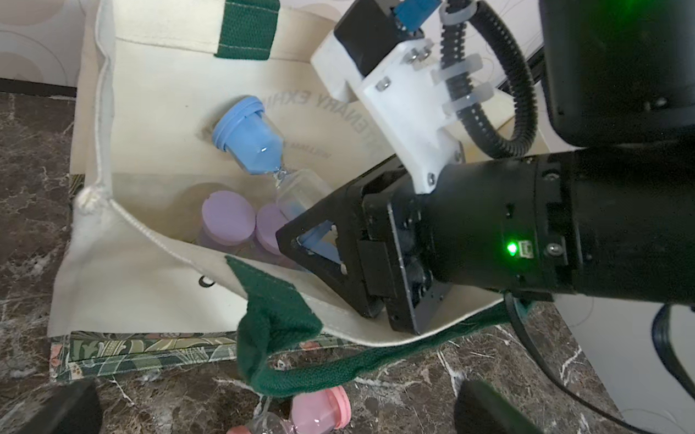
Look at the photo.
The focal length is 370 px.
Where along the depth axis is the spot at pixel 50,405, counting from the camera? Answer in cm. Round it. Leave out the unit. Answer: 7
In this picture, how far from the camera is the spot at pixel 488,373? Answer in cm. Round it. Leave out the unit. Answer: 50
Which is closer to where the photo was taken from, the spot at pixel 626,281 or the spot at pixel 381,103? Answer: spot at pixel 626,281
Tell me which of the spot at pixel 540,221 and the spot at pixel 254,14 is more distant from the lens. Answer: spot at pixel 254,14
Is the spot at pixel 43,315 at less than 37 cm from the camera? Answer: Yes
Using depth, how far is the spot at pixel 540,221 from the spot at pixel 43,315? Answer in cm. Round it. Leave out the unit. Answer: 33
